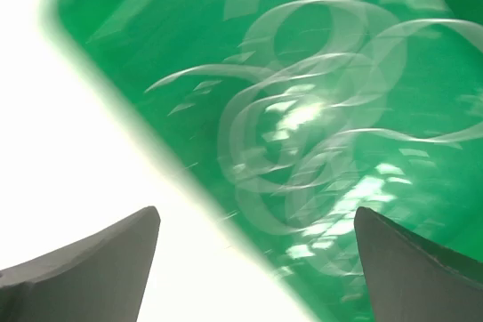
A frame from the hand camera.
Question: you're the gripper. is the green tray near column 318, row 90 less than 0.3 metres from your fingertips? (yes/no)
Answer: yes

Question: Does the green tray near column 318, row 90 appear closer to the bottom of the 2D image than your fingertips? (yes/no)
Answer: no

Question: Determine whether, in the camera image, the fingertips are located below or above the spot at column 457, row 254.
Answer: above

